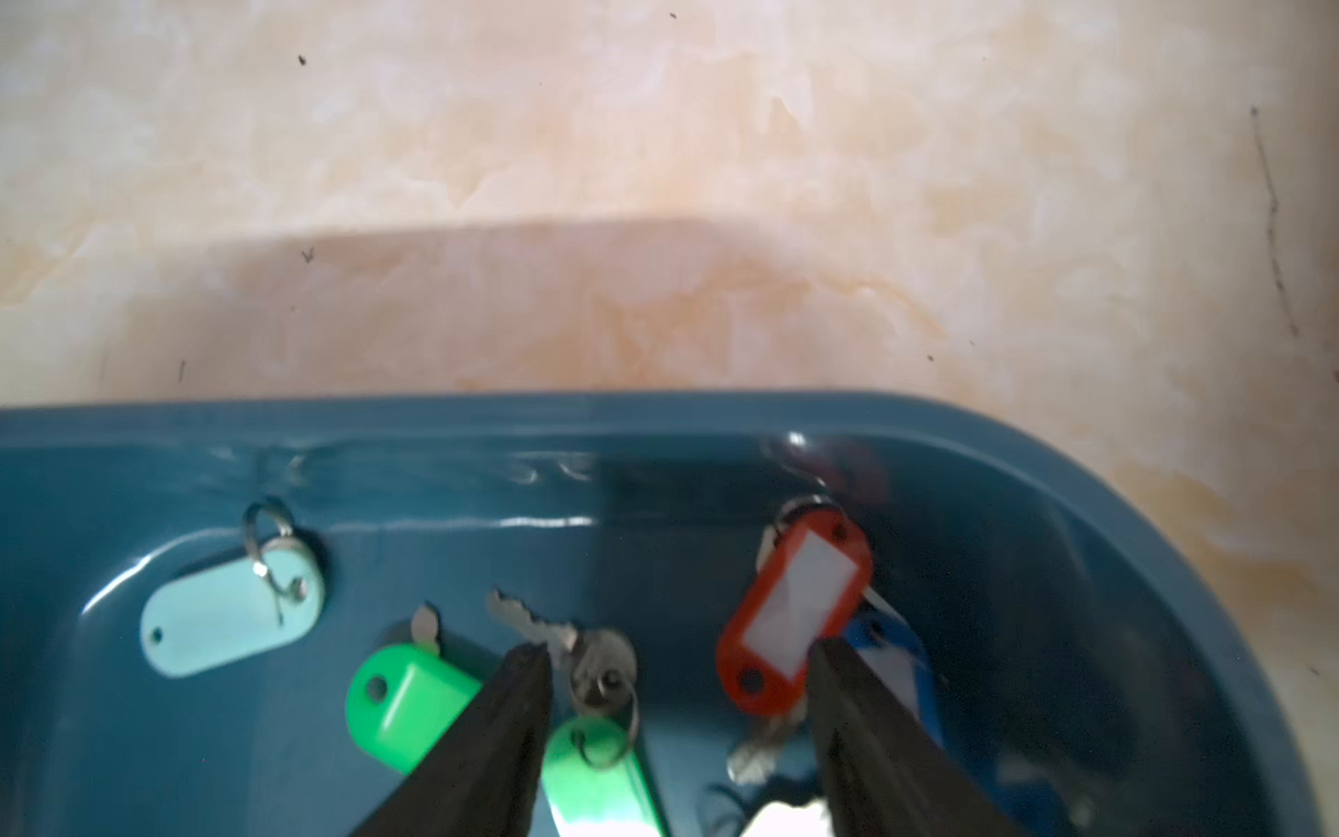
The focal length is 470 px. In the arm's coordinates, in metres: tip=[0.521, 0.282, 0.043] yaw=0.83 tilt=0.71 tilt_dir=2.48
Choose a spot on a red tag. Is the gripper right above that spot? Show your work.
Red tag: at (793, 616)
Where the gripper would land: (682, 653)
Error right in the picture ~ 0.027 m
Error up in the picture ~ 0.009 m
Picture right, in the arm's axes = (cos(yaw), sin(yaw)) = (cos(0.83), sin(0.83)) = (0.675, 0.738)
Picture up, in the arm's axes = (-sin(yaw), cos(yaw)) = (-0.738, 0.675)
Move = error right * picture right + error up * picture up = 0.027 * (0.675, 0.738) + 0.009 * (-0.738, 0.675) = (0.012, 0.026) m
Goal = tip + move = (0.521, 0.282) + (0.012, 0.026) = (0.533, 0.308) m
Length of the move = sqrt(0.012**2 + 0.026**2) = 0.029 m
Lined up (within 0.02 m)? 0.029 >= 0.02, so no
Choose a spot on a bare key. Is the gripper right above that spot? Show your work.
Bare key: at (572, 637)
Where the gripper would land: (682, 653)
Error right in the picture ~ -0.027 m
Error up in the picture ~ 0.003 m
Picture right, in the arm's axes = (cos(yaw), sin(yaw)) = (cos(0.83), sin(0.83)) = (0.675, 0.738)
Picture up, in the arm's axes = (-sin(yaw), cos(yaw)) = (-0.738, 0.675)
Move = error right * picture right + error up * picture up = -0.027 * (0.675, 0.738) + 0.003 * (-0.738, 0.675) = (-0.020, -0.018) m
Goal = tip + move = (0.521, 0.282) + (-0.020, -0.018) = (0.501, 0.264) m
Length of the move = sqrt((-0.020)**2 + (-0.018)**2) = 0.027 m
Lined up (within 0.02 m)? 0.027 >= 0.02, so no
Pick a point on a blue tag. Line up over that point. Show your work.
Blue tag: at (891, 653)
Where the gripper would land: (682, 653)
Error right in the picture ~ 0.048 m
Error up in the picture ~ 0.002 m
Picture right, in the arm's axes = (cos(yaw), sin(yaw)) = (cos(0.83), sin(0.83)) = (0.675, 0.738)
Picture up, in the arm's axes = (-sin(yaw), cos(yaw)) = (-0.738, 0.675)
Move = error right * picture right + error up * picture up = 0.048 * (0.675, 0.738) + 0.002 * (-0.738, 0.675) = (0.031, 0.037) m
Goal = tip + move = (0.521, 0.282) + (0.031, 0.037) = (0.552, 0.319) m
Length of the move = sqrt(0.031**2 + 0.037**2) = 0.048 m
Lined up already (within 0.02 m)? 0.048 >= 0.02, so no
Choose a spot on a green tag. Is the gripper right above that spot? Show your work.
Green tag: at (588, 776)
Where the gripper would land: (682, 653)
Error right in the picture ~ -0.022 m
Error up in the picture ~ -0.024 m
Picture right, in the arm's axes = (cos(yaw), sin(yaw)) = (cos(0.83), sin(0.83)) = (0.675, 0.738)
Picture up, in the arm's axes = (-sin(yaw), cos(yaw)) = (-0.738, 0.675)
Move = error right * picture right + error up * picture up = -0.022 * (0.675, 0.738) + (-0.024) * (-0.738, 0.675) = (0.003, -0.032) m
Goal = tip + move = (0.521, 0.282) + (0.003, -0.032) = (0.524, 0.250) m
Length of the move = sqrt(0.003**2 + (-0.032)**2) = 0.032 m
Lined up (within 0.02 m)? 0.032 >= 0.02, so no
